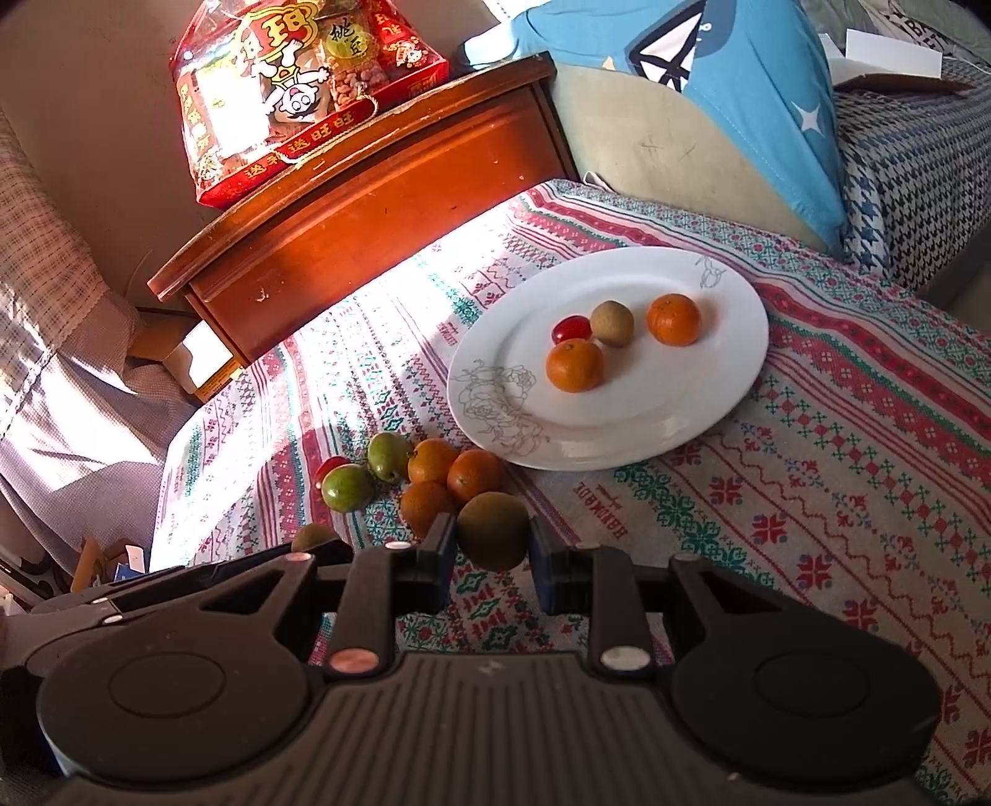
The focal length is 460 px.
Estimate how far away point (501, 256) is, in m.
0.421
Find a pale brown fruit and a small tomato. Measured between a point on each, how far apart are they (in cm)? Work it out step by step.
Pale brown fruit: at (612, 323), depth ≈ 26.0 cm
Small tomato: at (570, 327), depth ≈ 27.9 cm
Gap in the image plane ≈ 2.1 cm
Depth gap = 27.9 - 26.0 = 1.9 cm
Straight-line distance = sqrt(gap in the image plane^2 + depth gap^2) = sqrt(2.1^2 + 1.9^2) = 2.8 cm
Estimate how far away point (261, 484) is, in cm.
32.3
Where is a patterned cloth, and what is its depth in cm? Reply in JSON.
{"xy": [837, 472], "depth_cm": 16.0}
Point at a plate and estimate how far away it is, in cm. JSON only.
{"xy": [731, 397], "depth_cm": 19.9}
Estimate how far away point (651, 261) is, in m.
0.305
